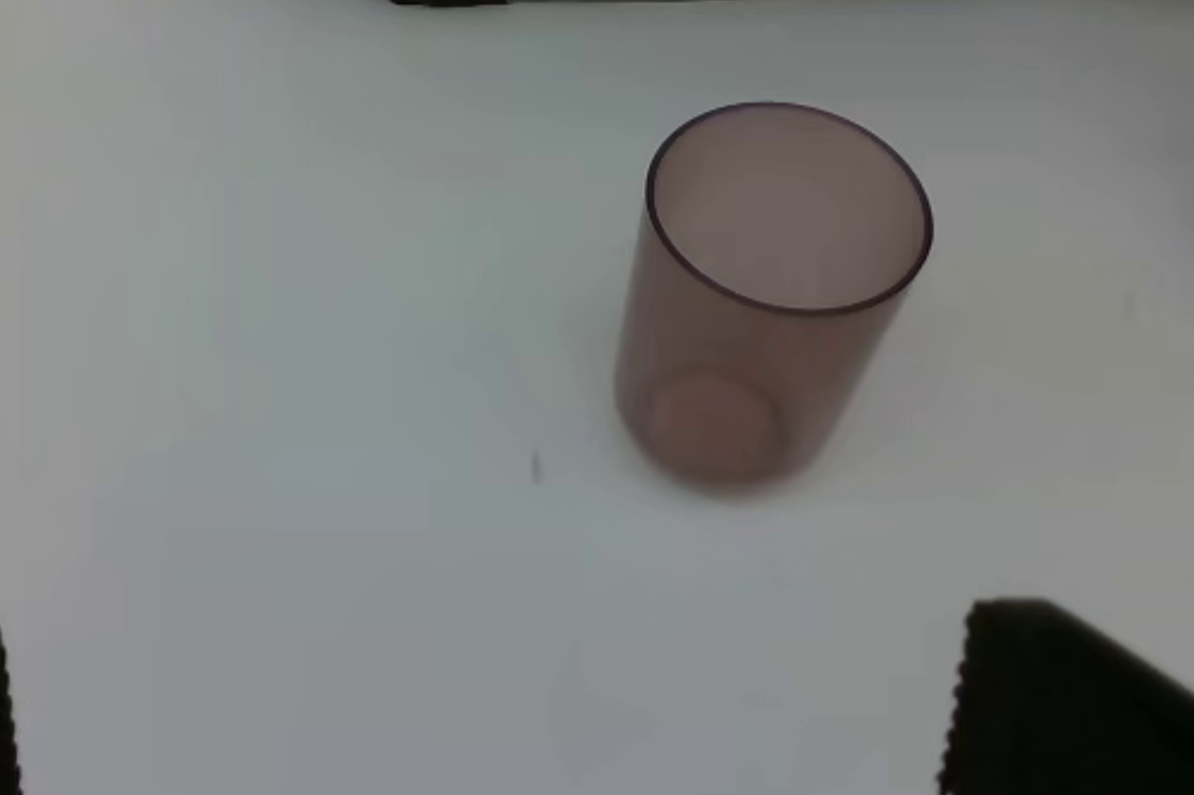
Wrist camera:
Q1. Can you estimate how wide the mauve cup at (789, 223) actually is, in inches?
A1. 2.5 inches.

Q2. Estimate how far from the lens the mauve cup at (789, 223) is. Use inches.
A2. 15.3 inches.

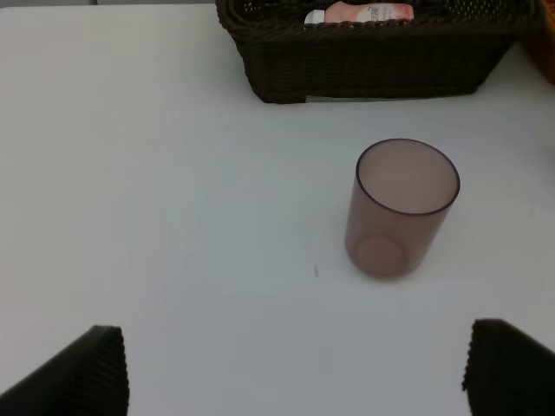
Q3. Estimate how far from the lens the mauve cup at (408, 182) is. Use inches.
A3. 15.3 inches.

